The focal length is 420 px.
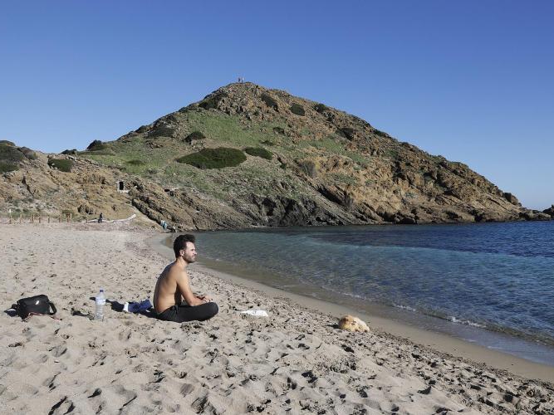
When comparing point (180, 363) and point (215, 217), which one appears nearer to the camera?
point (180, 363)

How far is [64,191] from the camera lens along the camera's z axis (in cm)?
4028

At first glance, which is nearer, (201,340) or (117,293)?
(201,340)

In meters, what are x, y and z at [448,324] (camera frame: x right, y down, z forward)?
(4.31, 2.94, 10.50)

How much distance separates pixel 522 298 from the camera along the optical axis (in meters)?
13.1

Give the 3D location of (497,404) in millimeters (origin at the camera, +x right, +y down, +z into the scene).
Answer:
(2718, 2435, 5135)

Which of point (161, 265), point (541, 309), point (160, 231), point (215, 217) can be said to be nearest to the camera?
point (541, 309)

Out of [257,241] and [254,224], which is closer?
[257,241]

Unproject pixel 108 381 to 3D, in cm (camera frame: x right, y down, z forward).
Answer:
(-184, 190, 460)

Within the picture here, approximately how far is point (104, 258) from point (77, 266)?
10.9ft

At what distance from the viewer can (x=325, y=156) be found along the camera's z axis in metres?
67.0

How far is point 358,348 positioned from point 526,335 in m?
4.88

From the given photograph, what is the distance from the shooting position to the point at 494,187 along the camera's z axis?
75970mm

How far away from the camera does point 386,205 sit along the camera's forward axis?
203 feet

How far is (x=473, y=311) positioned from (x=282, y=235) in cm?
2761

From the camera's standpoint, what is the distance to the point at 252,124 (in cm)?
7589

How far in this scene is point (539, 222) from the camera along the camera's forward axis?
218ft

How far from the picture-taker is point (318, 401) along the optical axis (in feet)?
14.9

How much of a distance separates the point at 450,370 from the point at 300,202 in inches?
1877

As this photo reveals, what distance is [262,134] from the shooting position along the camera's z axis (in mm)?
72546

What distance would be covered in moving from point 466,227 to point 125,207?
1654 inches

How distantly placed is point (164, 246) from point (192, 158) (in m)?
31.5

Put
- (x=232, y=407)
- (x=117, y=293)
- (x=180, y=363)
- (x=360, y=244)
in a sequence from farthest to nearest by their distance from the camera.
(x=360, y=244)
(x=117, y=293)
(x=180, y=363)
(x=232, y=407)
